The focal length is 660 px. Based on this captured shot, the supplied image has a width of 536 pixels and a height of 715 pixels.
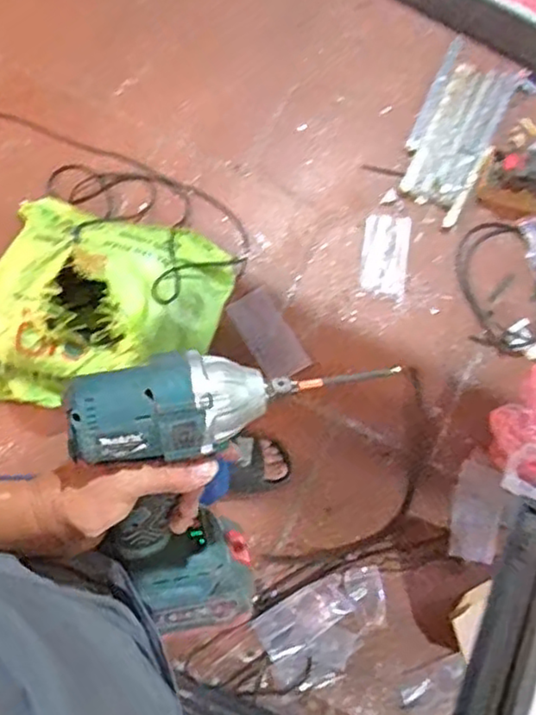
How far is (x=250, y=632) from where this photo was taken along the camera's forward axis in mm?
1222

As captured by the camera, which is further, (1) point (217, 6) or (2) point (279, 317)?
(1) point (217, 6)

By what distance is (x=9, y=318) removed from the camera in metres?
1.21

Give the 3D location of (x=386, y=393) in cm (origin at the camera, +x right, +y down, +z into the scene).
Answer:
(24.2, 7.4, 134.5)

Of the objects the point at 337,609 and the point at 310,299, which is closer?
the point at 337,609

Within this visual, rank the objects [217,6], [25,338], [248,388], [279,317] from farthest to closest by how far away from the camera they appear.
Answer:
[217,6]
[279,317]
[25,338]
[248,388]

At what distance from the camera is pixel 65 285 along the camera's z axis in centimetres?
117.8

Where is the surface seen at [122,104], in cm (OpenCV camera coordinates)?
(-32.5, -56.7, 146.1)

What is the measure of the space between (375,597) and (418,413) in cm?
36.3

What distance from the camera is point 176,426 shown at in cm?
40.7

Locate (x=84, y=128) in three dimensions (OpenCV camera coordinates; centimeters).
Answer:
(-40.2, -50.2, 142.4)

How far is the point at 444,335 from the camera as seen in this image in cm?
136.4

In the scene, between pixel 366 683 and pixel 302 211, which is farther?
pixel 302 211

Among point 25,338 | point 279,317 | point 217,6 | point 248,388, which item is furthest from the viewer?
point 217,6

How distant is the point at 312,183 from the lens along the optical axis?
144.0 centimetres

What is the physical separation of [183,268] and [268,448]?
0.38 m

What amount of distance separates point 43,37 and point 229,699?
142.2cm

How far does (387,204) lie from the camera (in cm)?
142.3

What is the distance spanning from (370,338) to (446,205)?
13.67 inches

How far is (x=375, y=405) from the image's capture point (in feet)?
4.41

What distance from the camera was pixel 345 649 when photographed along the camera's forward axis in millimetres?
1230

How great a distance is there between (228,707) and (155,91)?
1.27m

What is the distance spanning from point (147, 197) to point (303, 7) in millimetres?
617
